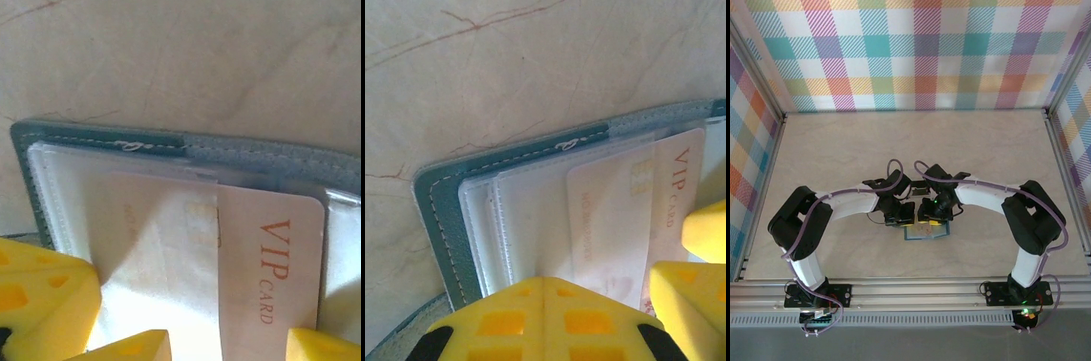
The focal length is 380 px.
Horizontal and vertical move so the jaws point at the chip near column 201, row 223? The end effector points straight at the chip near column 201, row 223 after shifting 0.6 centimeters to the left and 2.9 centimeters up.
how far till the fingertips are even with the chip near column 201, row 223 Along the gripper's pointing direction, the chip near column 201, row 223 lies ahead of the fingertips by 1.0 centimeters.
